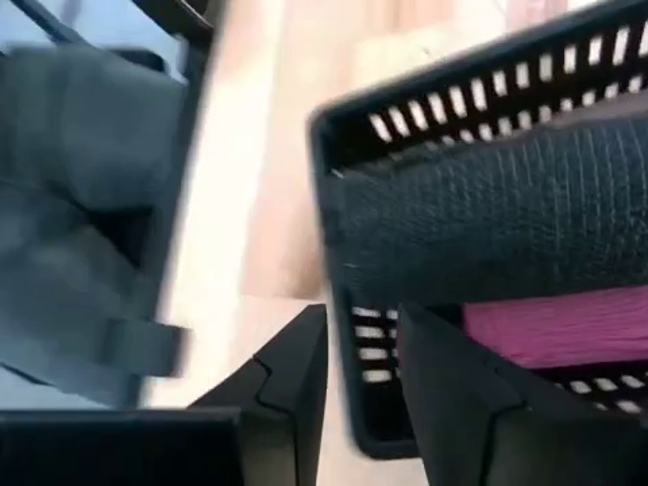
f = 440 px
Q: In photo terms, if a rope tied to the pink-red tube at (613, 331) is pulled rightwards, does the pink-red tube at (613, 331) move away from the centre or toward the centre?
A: away from the centre
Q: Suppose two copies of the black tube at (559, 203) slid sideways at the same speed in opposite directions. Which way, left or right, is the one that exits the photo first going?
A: right
